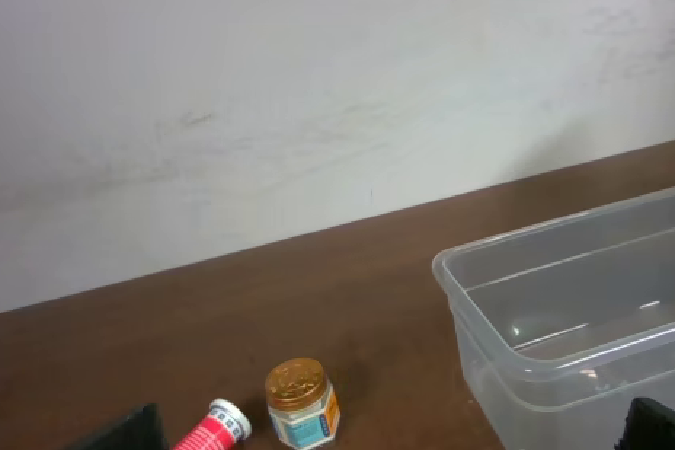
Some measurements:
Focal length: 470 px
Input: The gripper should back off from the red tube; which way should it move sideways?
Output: right
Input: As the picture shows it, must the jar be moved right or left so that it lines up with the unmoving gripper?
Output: right
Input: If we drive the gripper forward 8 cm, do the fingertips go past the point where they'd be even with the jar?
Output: no
